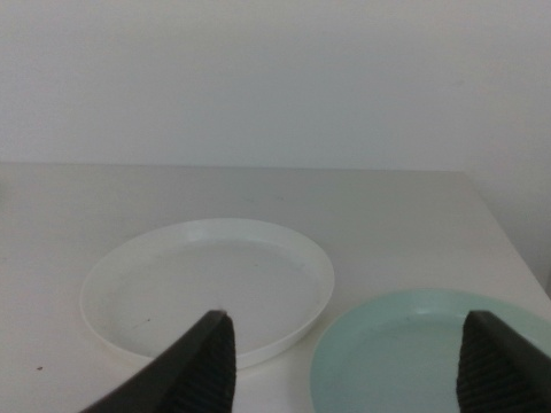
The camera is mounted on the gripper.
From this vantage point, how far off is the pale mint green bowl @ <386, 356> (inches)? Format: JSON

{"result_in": 14.1}

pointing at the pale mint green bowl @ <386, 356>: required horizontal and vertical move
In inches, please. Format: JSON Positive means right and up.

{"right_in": 1.4, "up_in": -5.9}

